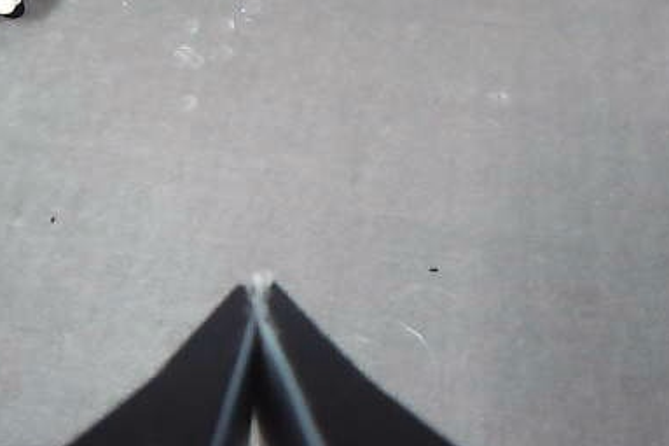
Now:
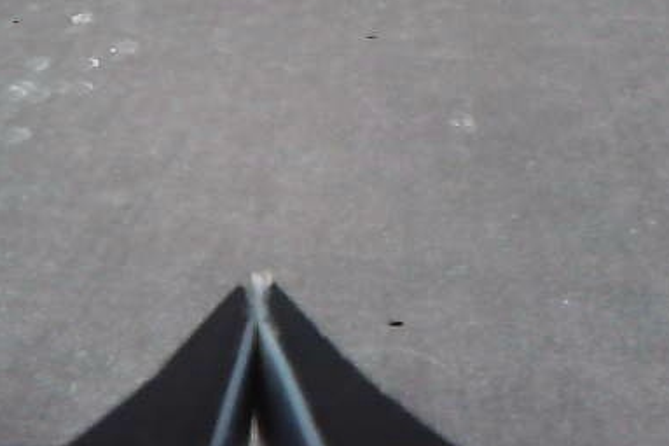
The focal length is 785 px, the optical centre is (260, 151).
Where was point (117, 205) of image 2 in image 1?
[262, 170]
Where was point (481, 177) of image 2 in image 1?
[504, 151]
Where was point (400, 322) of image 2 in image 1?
[437, 269]
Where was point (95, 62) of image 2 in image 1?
[231, 24]
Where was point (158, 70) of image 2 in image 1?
[278, 34]
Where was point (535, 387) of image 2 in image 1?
[509, 316]
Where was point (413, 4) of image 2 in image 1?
out of view
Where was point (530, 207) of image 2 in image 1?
[533, 179]
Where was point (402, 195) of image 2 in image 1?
[449, 166]
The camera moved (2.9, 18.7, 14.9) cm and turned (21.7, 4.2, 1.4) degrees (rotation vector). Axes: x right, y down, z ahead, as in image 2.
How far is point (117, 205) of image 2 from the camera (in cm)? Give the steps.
Match in image 1: (262, 170)
Lens distortion: small
With the camera's turn undone = (262, 170) rotated by (-21.7, -4.2, -1.4) degrees = (206, 487)
Disparity in y = 487 − 205 = 282 px
Pixels from centre = 487 − 151 = 336 px
Depth = (focal length × move down − pixels from centre × move ahead) / disparity = (785 × 18.7 − 336 × 14.9) / 282 = (14679.5 − 5006.4) / 282 = 9673.1 / 282 = 34.3 cm
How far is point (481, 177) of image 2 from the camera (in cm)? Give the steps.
Match in image 1: (504, 151)
Lens distortion: small
With the camera's turn undone = (504, 151) rotated by (-21.7, -4.2, -1.4) degrees = (461, 454)
Disparity in y = 454 − 177 = 277 px
Pixels from centre = 454 − 151 = 303 px
Depth = (focal length × move down − pixels from centre × move ahead) / disparity = (785 × 18.7 − 303 × 14.9) / 277 = (14679.5 − 4514.7) / 277 = 10164.8 / 277 = 36.7 cm
